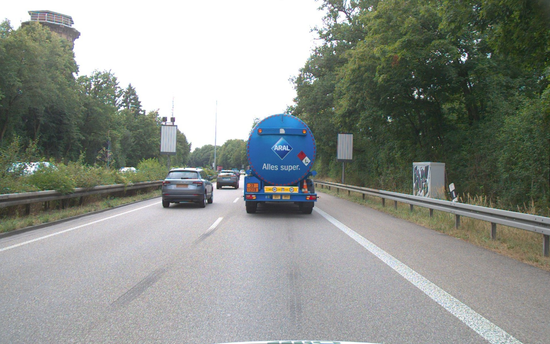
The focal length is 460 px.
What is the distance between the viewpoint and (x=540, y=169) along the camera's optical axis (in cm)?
1453

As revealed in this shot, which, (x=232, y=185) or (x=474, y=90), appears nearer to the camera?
(x=474, y=90)

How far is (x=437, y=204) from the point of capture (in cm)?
1389

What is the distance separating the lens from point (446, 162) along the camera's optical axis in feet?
73.8

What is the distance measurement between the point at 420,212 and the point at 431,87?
8370 millimetres

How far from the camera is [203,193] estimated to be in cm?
1865

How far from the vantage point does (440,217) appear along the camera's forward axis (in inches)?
567

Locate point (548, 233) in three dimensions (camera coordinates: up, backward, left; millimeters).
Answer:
(-1128, -8563, -4978)

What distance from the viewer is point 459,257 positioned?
27.0 ft

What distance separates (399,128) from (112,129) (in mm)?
52728

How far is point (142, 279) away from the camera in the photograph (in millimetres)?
6335

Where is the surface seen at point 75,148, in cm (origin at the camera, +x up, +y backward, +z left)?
(262, -6229, 2744)

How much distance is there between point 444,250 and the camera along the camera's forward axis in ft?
29.3

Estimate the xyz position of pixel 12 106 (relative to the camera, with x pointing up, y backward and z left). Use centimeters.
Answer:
(564, -4376, 2528)

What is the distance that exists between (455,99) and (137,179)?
16744 millimetres

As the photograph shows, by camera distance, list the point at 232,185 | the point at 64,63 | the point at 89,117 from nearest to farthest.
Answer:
1. the point at 232,185
2. the point at 64,63
3. the point at 89,117

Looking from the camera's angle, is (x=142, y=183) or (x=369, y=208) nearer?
(x=369, y=208)

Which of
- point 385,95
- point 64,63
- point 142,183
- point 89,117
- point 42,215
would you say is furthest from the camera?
point 89,117

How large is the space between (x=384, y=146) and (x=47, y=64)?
37549mm

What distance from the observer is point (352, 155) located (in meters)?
38.6

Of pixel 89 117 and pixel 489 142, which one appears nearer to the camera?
pixel 489 142

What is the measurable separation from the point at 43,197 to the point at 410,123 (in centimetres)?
1926

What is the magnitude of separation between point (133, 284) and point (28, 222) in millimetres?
7633
